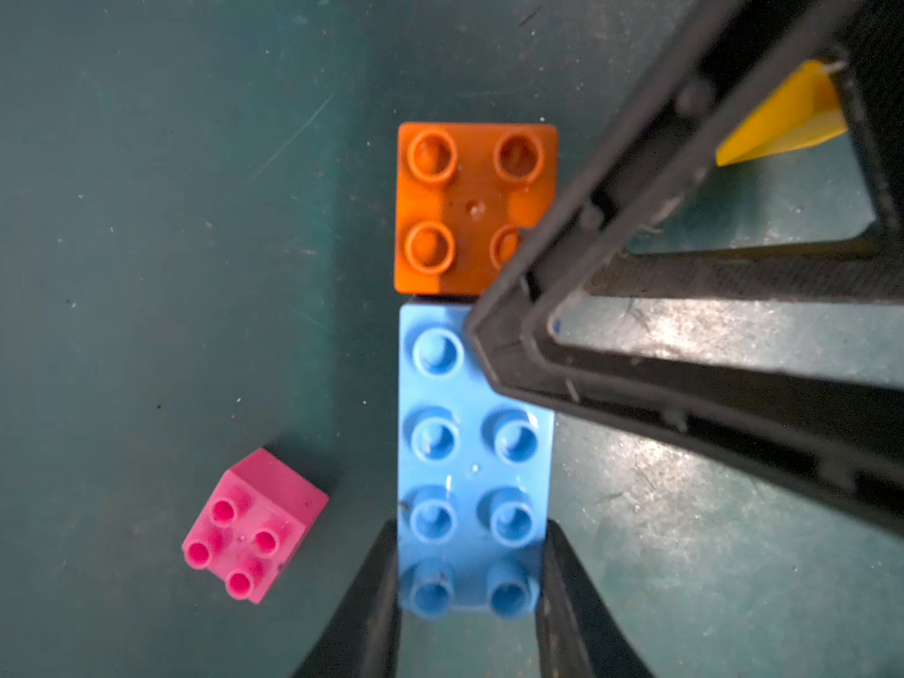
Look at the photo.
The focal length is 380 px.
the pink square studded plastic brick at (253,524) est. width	30 millimetres.
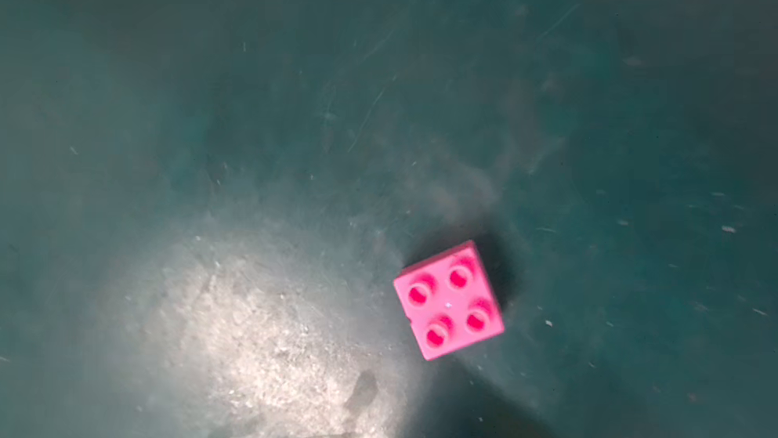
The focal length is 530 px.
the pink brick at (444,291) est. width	32 millimetres.
